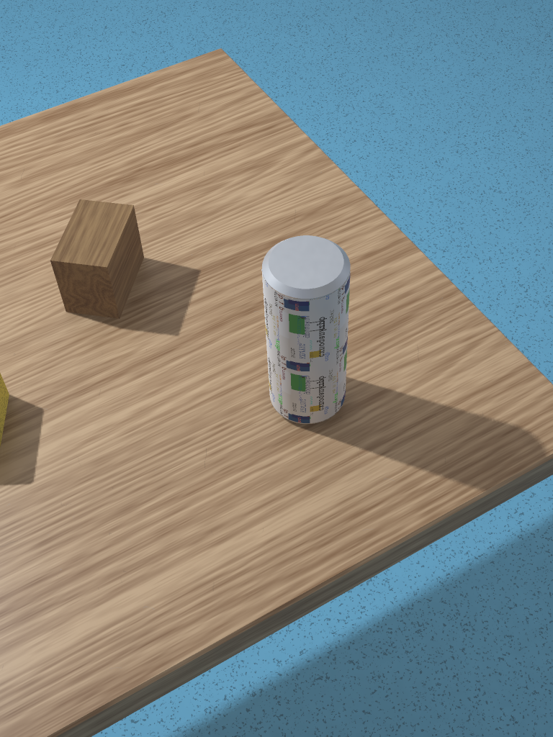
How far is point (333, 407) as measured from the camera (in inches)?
25.27

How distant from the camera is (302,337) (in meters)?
0.575

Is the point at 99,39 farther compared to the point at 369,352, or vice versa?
the point at 99,39

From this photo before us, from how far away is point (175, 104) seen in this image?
0.886 m

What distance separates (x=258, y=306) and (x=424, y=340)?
129 millimetres

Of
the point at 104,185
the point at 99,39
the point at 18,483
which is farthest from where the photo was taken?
the point at 99,39

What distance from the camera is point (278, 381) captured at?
2.044 ft

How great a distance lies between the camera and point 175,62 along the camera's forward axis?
222.9 cm

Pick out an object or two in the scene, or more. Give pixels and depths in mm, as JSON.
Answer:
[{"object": "block", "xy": [98, 258], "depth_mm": 681}]

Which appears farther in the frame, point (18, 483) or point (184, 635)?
point (18, 483)

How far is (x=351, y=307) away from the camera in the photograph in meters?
0.718

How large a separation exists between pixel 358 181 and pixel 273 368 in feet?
4.560

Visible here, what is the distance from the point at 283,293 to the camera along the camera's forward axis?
551mm

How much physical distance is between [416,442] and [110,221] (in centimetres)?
28.0

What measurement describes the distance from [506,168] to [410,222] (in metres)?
0.263

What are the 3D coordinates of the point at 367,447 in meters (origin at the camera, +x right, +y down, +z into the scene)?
(0.062, 0.053, 0.637)

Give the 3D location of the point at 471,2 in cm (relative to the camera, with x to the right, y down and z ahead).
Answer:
(48.6, -91.4, 235.1)

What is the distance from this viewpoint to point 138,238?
73.8cm
